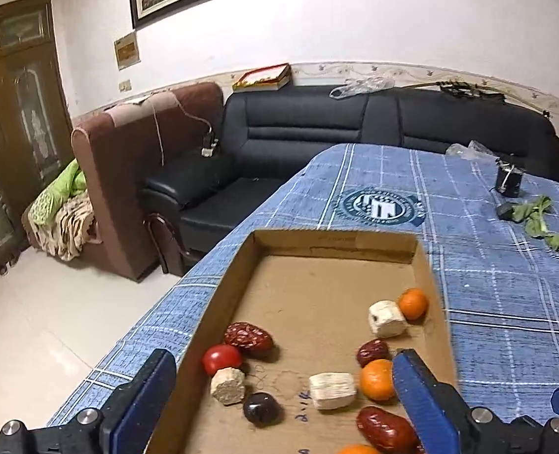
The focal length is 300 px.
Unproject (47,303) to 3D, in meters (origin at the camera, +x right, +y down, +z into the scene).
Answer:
(-1.534, 0.441, 1.515)

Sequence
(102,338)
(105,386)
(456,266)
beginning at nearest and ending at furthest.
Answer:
(105,386) < (456,266) < (102,338)

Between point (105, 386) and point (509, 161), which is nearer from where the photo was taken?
point (105, 386)

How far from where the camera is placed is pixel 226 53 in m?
1.734

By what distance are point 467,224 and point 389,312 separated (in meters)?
0.276

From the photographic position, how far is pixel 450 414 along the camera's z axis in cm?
6.2

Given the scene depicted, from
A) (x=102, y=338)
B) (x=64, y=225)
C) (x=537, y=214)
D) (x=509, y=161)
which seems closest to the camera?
(x=537, y=214)

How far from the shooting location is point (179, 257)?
4.975ft

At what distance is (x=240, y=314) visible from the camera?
30.0cm

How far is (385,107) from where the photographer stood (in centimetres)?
129.1

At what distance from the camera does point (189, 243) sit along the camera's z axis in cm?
139.6

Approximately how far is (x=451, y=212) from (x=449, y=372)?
335 mm

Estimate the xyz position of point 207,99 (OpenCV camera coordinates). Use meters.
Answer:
(-0.436, -0.794, 1.725)

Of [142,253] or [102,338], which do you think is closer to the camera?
[102,338]

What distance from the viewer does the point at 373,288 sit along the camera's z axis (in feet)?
1.036

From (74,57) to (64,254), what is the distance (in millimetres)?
2144

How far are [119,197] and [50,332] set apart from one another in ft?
2.961

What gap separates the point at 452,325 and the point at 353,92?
53.03 inches

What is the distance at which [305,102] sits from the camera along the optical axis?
1453 mm

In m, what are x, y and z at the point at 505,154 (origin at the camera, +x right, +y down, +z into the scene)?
(1.030, -0.376, 1.087)

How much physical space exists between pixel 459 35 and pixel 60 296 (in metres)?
2.759

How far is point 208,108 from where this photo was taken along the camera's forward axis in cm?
172.0

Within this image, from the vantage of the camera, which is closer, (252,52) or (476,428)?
(476,428)
